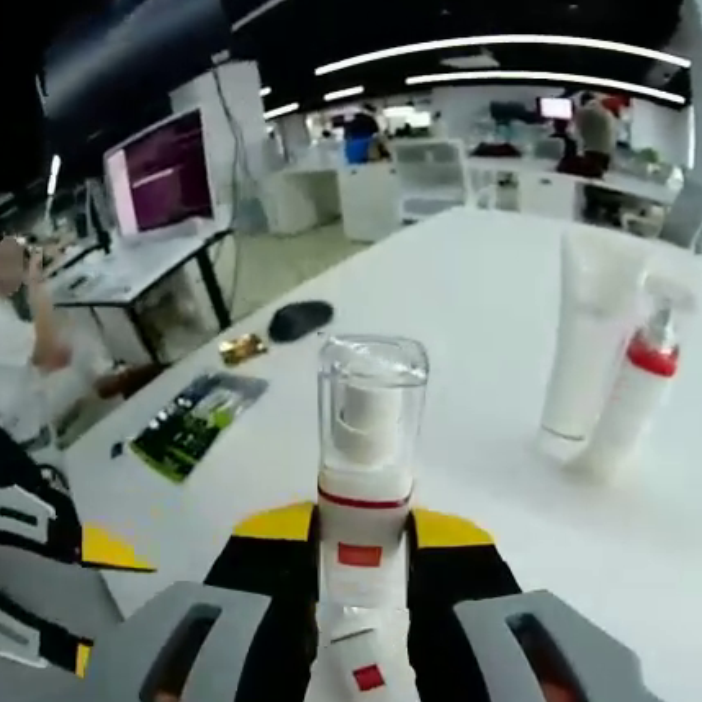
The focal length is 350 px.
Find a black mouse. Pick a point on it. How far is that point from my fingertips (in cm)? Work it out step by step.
Where the fingertips would meet: pixel (394, 490), depth ≈ 12.8 cm
Black mouse: pixel (295, 319), depth ≈ 48.1 cm
Forward = object depth - fingertip depth = 48.1 - 12.8 = 35.3 cm
Right of the fingertips ≈ -11.0 cm
Down from the fingertips ≈ -9.6 cm
Distance = √(forward² + right² + down²) = √(35.3² + (-11.0)² + (-9.6)²) = 38.2 cm
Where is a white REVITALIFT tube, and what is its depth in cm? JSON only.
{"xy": [603, 274], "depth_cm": 17.2}
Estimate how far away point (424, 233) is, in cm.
82.0
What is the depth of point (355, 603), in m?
0.124
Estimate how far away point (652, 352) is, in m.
0.164
